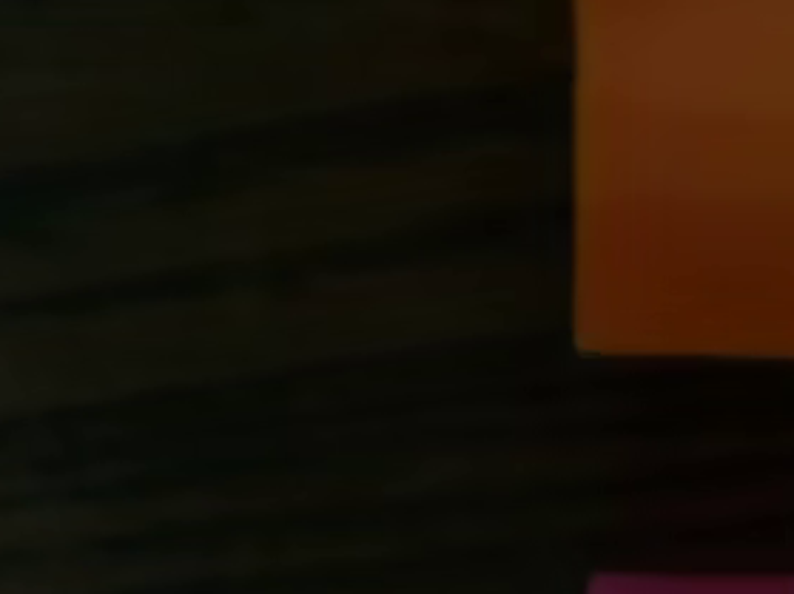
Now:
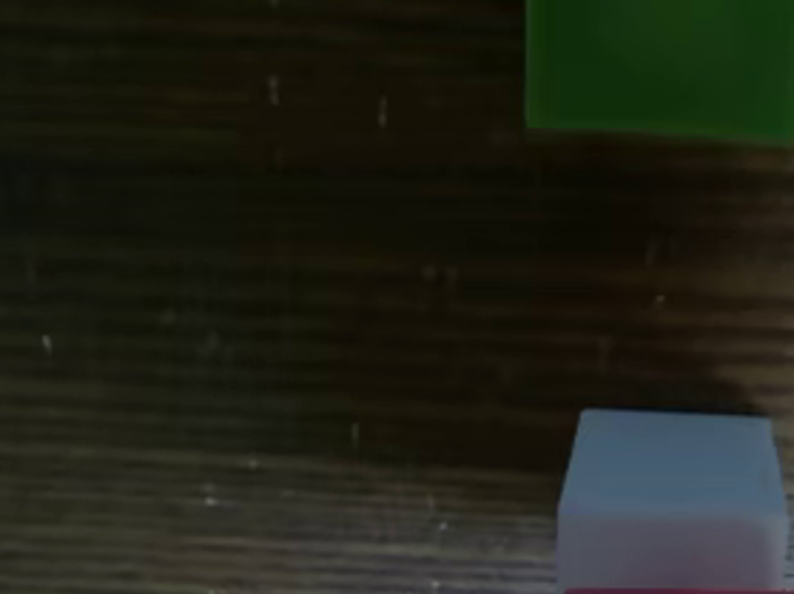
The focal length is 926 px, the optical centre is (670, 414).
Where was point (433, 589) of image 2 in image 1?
out of view
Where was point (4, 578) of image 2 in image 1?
out of view
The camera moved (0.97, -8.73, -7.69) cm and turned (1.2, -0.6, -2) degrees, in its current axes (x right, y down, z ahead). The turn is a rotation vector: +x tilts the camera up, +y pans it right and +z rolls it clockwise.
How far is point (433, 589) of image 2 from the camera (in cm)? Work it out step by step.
Match in image 1: out of view, so can't triangulate
Estimated depth ≈ 13.8 cm
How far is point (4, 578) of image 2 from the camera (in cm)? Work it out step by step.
Match in image 1: out of view, so can't triangulate
Estimated depth ≈ 13.8 cm
